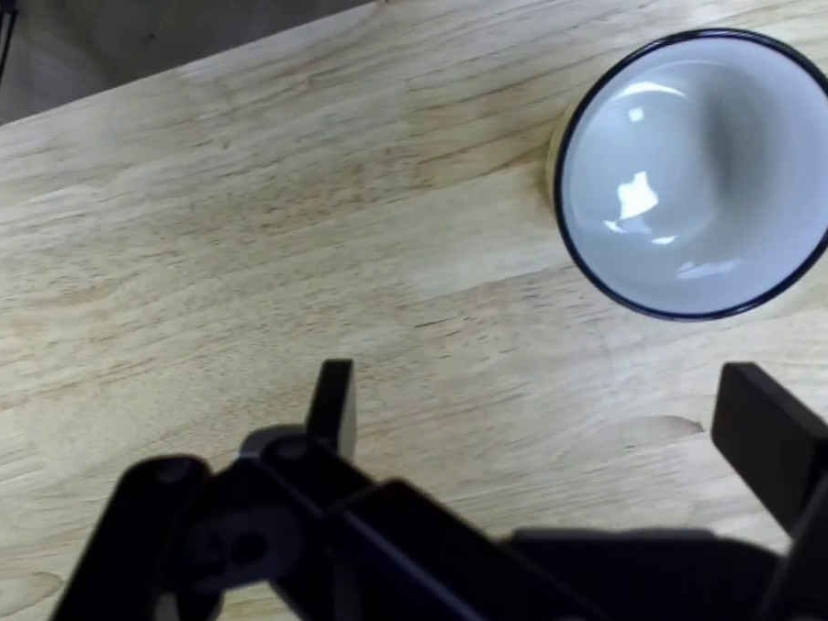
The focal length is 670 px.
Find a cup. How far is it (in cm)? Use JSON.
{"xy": [703, 177], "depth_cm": 29.8}
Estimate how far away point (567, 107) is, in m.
0.300
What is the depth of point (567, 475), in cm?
35.1
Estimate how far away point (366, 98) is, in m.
0.309
